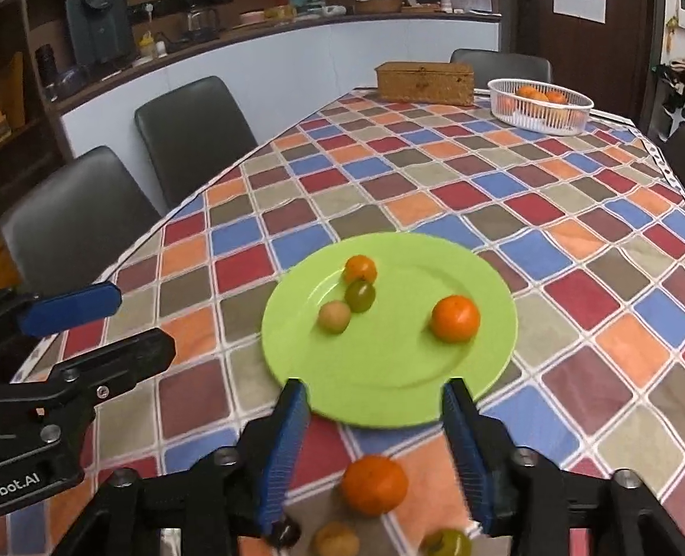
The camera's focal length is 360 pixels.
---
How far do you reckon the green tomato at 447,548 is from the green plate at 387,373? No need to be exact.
14cm
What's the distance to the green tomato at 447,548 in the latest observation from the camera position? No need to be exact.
16cm
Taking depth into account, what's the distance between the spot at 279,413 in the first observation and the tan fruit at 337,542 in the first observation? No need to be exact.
13cm
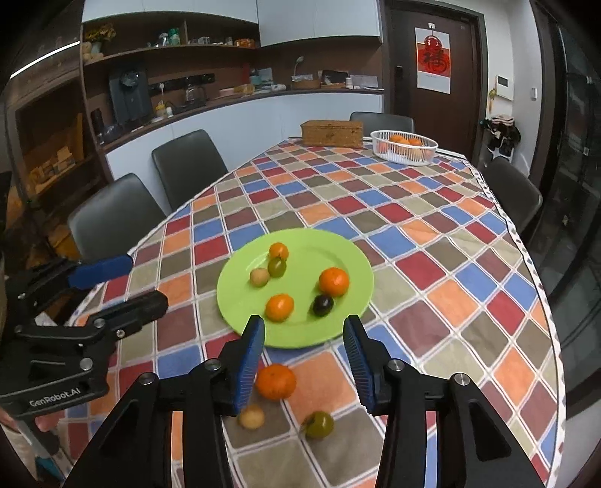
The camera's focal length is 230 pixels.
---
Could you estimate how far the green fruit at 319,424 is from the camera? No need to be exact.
17cm
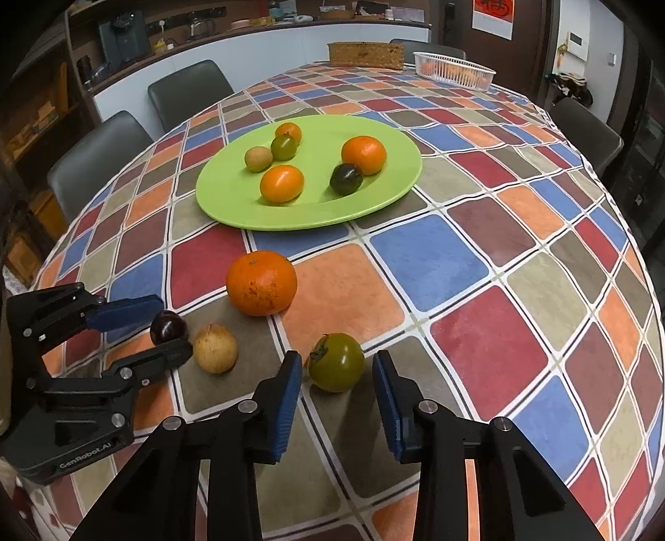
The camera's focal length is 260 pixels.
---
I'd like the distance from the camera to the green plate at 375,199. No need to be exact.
18cm
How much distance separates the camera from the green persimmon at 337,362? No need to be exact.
11cm
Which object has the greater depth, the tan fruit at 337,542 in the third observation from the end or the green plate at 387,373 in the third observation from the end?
the green plate
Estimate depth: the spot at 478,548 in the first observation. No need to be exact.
17cm
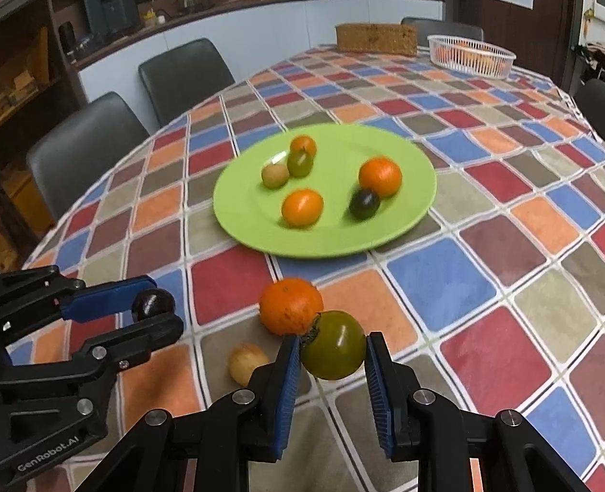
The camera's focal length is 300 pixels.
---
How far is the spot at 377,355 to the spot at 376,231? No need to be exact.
14cm
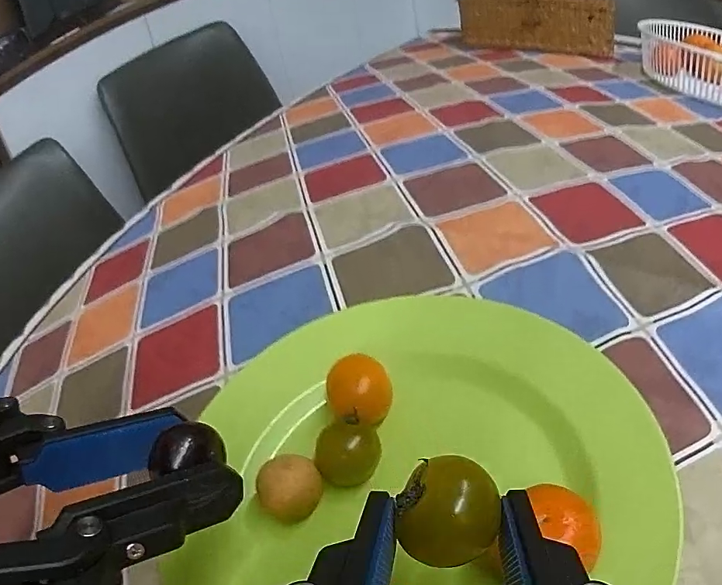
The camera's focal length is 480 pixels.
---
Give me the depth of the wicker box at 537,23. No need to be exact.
64cm
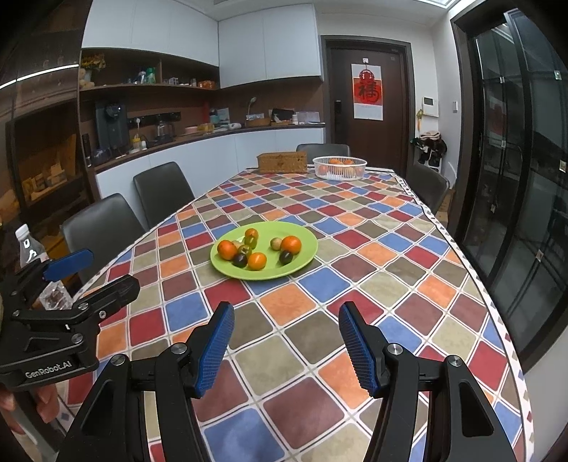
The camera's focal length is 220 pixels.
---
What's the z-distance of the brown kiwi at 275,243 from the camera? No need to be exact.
45cm
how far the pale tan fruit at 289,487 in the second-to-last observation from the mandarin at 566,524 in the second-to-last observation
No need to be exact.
11cm
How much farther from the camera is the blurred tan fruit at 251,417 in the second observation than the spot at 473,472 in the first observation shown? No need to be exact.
10cm
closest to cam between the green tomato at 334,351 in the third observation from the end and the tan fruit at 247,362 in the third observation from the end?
the green tomato
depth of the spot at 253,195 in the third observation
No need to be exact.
22cm
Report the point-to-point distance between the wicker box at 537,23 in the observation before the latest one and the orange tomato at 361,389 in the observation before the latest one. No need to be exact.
71cm
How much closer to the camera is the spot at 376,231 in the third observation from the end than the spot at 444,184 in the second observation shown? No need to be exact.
34cm
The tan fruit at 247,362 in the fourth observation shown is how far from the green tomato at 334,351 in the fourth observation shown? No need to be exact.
8cm
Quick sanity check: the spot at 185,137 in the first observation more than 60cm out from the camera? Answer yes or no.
yes
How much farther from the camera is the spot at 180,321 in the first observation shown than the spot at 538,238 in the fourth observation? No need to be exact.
15cm
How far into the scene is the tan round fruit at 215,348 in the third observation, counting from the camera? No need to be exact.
12cm
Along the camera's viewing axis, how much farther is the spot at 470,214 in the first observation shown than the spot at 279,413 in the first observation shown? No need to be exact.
34cm
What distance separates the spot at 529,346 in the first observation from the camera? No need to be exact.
28cm
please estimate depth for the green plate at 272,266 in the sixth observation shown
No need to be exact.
41cm
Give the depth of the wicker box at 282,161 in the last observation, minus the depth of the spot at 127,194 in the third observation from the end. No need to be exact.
72cm
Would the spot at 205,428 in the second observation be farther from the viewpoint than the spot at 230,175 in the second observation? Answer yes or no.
no
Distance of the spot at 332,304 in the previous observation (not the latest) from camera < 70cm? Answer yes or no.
yes
